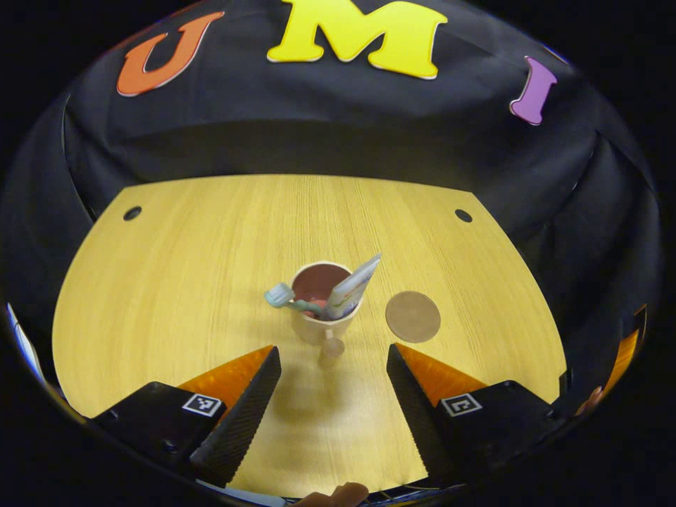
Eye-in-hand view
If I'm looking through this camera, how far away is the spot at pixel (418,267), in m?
0.379 metres
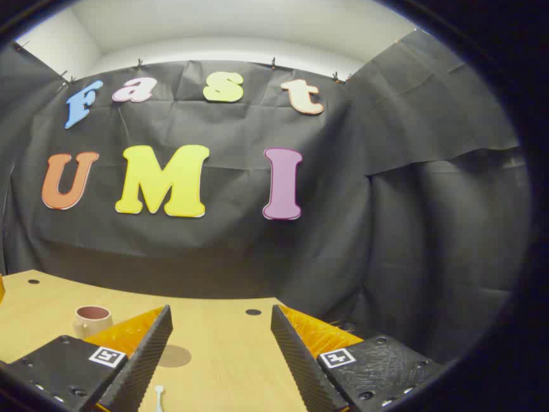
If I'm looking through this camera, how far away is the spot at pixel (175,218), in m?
0.674 metres
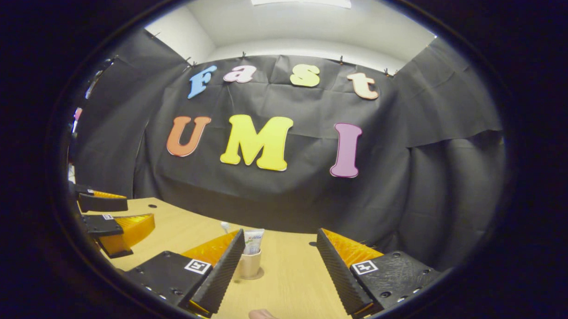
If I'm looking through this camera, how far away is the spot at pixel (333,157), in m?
0.695 metres
